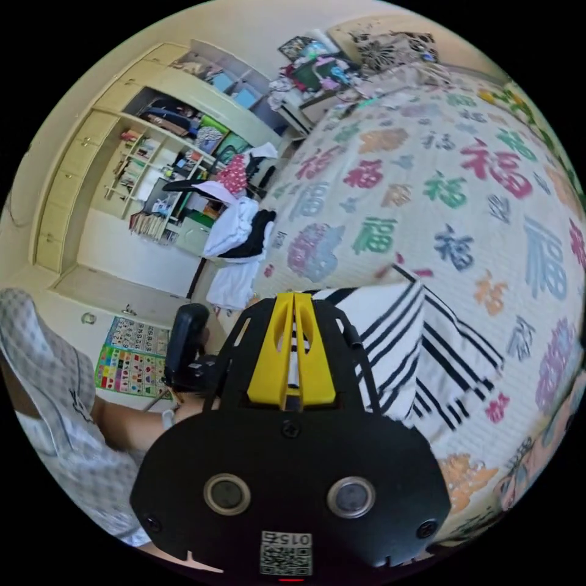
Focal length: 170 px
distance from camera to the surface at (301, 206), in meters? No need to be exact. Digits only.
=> 0.49
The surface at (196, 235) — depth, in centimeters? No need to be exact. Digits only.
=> 177
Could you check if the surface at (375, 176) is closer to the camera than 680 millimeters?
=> Yes.
